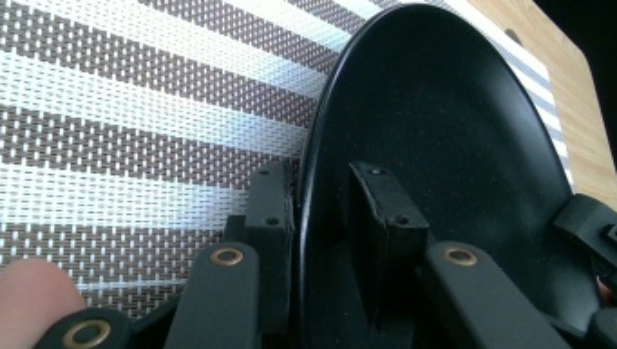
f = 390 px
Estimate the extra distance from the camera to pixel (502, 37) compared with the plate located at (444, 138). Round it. 5 inches more distance.
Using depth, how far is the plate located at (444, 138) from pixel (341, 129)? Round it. Roughly 3 inches in a straight line.
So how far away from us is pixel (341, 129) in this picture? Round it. Maybe 4 inches.
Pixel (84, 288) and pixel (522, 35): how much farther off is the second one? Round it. Roughly 10 inches farther from the camera.
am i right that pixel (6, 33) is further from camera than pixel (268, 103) No.
